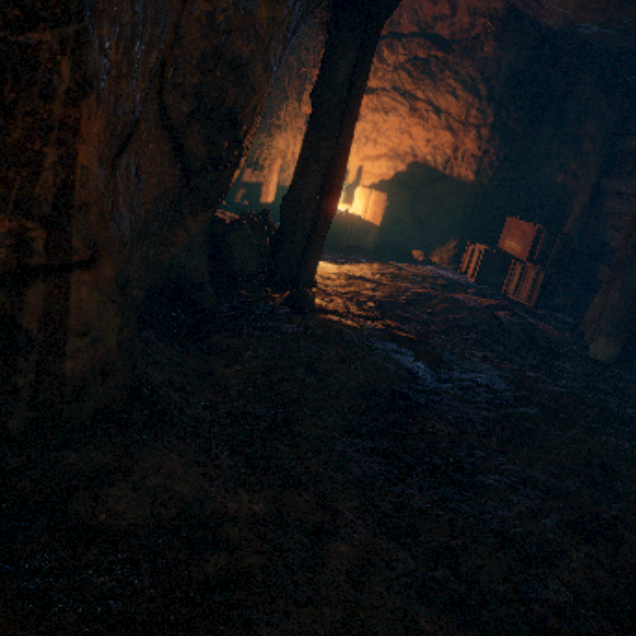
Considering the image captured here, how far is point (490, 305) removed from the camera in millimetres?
8209

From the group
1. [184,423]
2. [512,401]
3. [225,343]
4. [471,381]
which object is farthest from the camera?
[471,381]

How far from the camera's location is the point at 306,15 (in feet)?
18.5

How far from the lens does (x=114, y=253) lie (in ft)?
10.2

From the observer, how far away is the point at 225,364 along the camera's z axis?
14.4 feet

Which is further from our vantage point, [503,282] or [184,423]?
[503,282]

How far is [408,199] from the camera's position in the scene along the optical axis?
36.6ft

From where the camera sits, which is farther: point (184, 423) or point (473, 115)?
point (473, 115)

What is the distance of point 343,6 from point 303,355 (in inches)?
141

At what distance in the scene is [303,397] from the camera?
13.7ft

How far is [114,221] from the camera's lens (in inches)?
125

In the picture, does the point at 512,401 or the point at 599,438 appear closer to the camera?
the point at 599,438

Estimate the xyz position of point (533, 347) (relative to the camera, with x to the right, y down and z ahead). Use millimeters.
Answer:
(2712, 362, 7432)

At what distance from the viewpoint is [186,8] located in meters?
3.51

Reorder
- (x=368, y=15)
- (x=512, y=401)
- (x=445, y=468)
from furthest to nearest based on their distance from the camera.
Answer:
(x=368, y=15) > (x=512, y=401) > (x=445, y=468)

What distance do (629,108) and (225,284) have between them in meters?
7.83

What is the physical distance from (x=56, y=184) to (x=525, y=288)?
818 cm

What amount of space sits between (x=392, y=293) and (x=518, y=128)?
482 centimetres

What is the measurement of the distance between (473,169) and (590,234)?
246 cm

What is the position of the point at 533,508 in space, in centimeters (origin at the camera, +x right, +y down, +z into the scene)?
(125, 110, 350)

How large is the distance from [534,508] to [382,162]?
870 cm

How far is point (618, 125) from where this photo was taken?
981 cm

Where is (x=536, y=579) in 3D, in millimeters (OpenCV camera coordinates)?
(1056, 1250, 2931)
